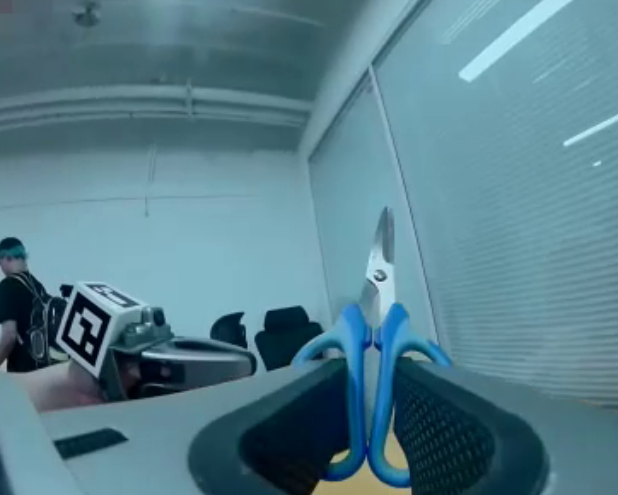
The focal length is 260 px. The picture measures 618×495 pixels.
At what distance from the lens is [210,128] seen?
223.3 cm

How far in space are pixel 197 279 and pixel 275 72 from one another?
1.950 metres

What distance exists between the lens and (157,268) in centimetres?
188.1

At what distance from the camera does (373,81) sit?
1.184m

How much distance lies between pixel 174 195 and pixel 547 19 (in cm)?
240.1

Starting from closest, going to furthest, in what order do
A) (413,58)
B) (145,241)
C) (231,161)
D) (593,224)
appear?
(593,224) < (413,58) < (145,241) < (231,161)

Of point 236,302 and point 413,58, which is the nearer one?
point 413,58

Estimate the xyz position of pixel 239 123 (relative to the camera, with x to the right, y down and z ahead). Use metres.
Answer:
(-0.685, -1.146, 2.319)

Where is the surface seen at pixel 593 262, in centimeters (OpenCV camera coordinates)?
(67.9, 4.7, 39.2)

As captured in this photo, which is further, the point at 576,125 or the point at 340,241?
the point at 340,241

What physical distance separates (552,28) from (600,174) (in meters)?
0.448

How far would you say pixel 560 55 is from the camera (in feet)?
1.210

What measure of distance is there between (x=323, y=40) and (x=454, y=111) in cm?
153.1

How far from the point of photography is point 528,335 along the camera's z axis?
1.899 feet

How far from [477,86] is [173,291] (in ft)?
7.072

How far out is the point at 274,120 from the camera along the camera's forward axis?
2046mm

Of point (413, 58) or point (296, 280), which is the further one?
point (296, 280)

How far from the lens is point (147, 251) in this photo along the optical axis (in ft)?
6.202

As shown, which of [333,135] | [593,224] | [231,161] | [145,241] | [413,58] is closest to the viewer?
[593,224]

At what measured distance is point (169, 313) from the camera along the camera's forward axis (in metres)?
1.834

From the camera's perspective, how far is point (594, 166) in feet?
1.183

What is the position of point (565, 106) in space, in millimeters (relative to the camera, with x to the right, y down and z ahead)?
(639, -368, 399)

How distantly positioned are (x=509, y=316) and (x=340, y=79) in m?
1.659
